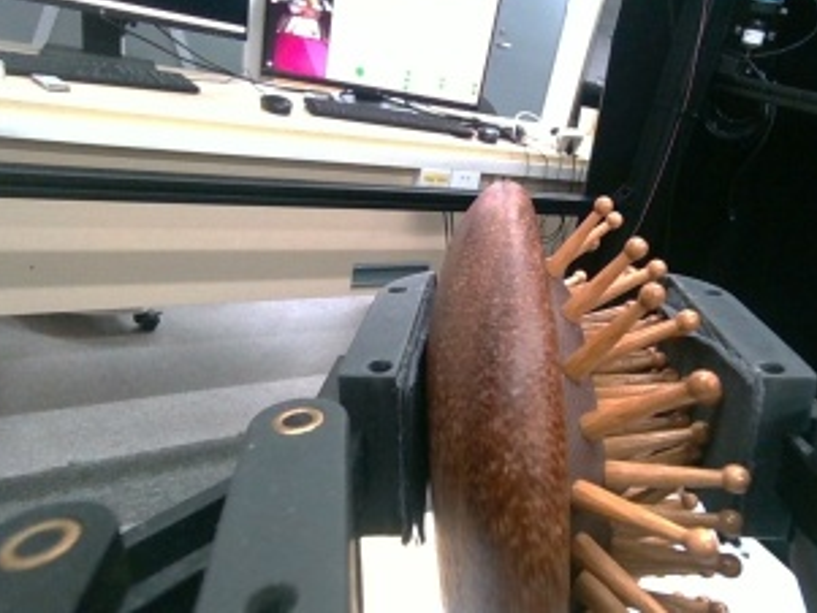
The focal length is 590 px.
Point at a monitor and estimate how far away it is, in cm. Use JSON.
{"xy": [378, 28], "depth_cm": 155.5}
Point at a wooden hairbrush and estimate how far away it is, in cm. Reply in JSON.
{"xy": [541, 551], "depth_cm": 6.5}
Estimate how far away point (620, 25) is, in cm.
123.4
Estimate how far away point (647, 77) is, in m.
1.29
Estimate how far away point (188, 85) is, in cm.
130.8
